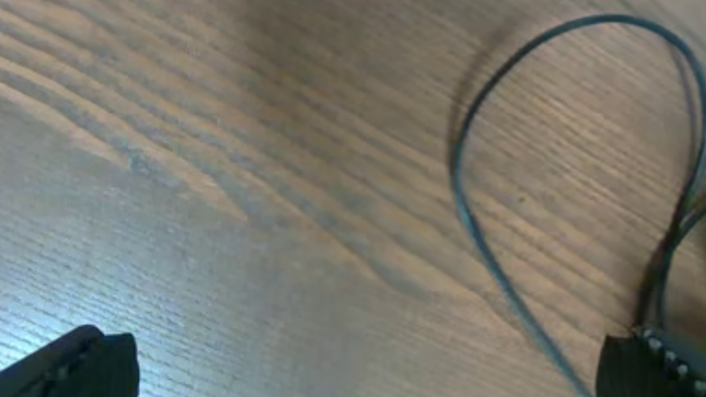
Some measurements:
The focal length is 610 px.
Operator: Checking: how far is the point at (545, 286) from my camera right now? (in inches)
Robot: Approx. 13 inches.
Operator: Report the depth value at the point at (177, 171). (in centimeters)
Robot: Approx. 29 centimeters.
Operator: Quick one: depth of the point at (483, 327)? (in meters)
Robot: Approx. 0.32 meters.
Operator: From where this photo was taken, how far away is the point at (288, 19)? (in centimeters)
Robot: Approx. 30 centimeters.
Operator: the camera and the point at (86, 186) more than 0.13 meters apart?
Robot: Yes.
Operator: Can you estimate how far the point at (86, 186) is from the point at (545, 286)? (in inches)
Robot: Approx. 9 inches.
